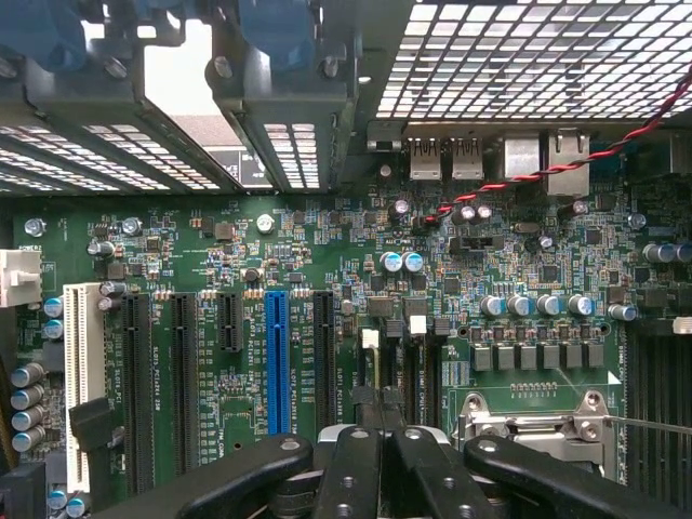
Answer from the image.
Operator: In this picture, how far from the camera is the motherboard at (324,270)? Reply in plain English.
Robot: The camera sees the motherboard at (324,270) at a depth of 19.0 centimeters.
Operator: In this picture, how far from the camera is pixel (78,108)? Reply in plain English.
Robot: The camera sees pixel (78,108) at a depth of 8.3 centimeters.
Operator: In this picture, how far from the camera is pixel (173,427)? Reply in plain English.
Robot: The camera sees pixel (173,427) at a depth of 18.6 centimeters.
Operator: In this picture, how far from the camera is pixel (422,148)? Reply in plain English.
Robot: The camera sees pixel (422,148) at a depth of 17.5 centimeters.
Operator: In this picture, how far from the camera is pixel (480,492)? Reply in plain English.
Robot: The camera sees pixel (480,492) at a depth of 7.8 centimeters.
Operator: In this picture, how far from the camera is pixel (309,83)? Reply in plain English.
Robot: The camera sees pixel (309,83) at a depth of 8.1 centimeters.
